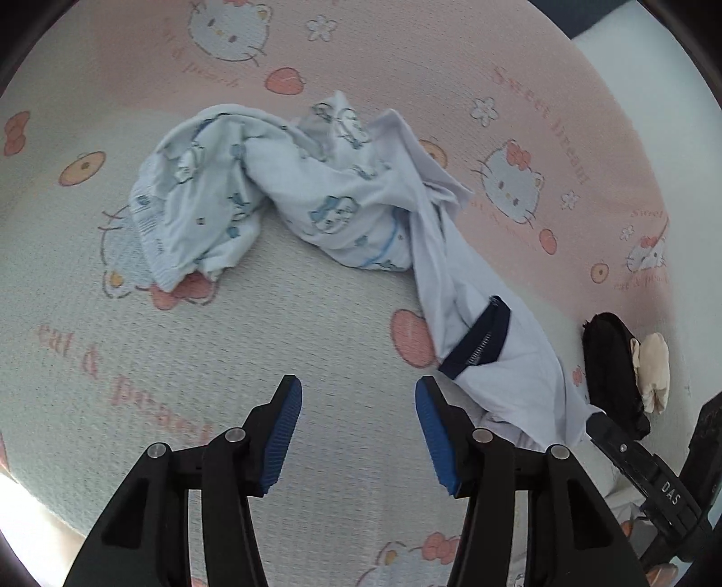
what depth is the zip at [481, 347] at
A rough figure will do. Depth: 22 centimeters.
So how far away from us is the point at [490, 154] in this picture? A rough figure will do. Maybe 41 centimeters.
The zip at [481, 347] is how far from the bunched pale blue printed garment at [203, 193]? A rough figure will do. Around 25 centimeters.
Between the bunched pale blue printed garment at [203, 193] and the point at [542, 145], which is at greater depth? The point at [542, 145] is more distant.
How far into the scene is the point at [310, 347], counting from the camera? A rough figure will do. Approximately 20 centimeters.
